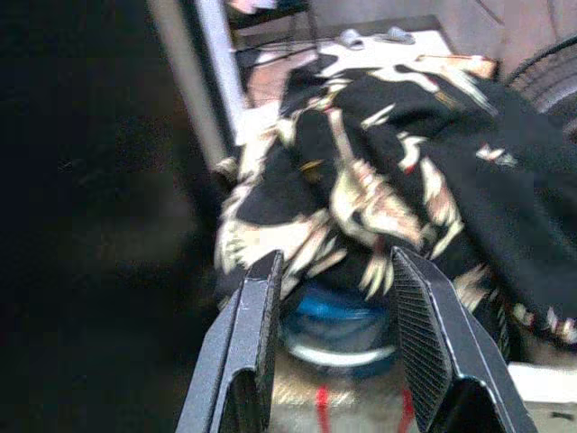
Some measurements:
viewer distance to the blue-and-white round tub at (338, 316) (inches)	13.7
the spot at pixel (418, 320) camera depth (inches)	3.4
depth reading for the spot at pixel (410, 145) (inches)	13.0
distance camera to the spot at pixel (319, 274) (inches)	13.8
